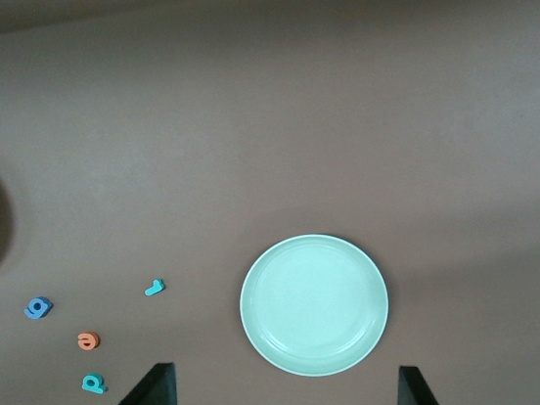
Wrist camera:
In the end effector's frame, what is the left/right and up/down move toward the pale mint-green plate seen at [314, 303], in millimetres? 13 millimeters to the right / 76 millimeters down
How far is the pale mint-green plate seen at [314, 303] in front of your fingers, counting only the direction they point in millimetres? 357 millimeters
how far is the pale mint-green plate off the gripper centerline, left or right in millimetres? 13 millimeters to the right
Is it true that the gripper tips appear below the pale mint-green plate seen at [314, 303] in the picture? yes
